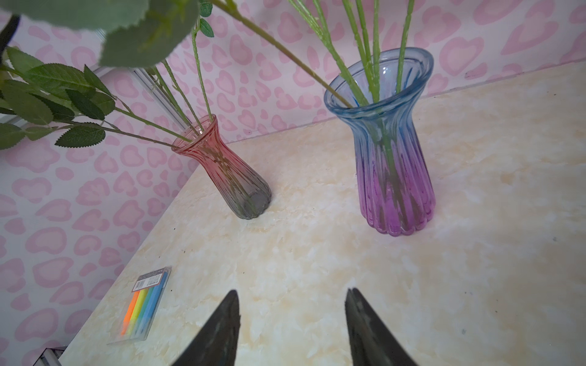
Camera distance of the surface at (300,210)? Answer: Around 43.6 cm
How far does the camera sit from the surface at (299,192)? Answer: Around 47.0 cm
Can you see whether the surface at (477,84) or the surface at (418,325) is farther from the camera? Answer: The surface at (477,84)
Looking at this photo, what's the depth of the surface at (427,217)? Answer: Around 28.6 cm
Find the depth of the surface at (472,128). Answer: Around 37.4 cm
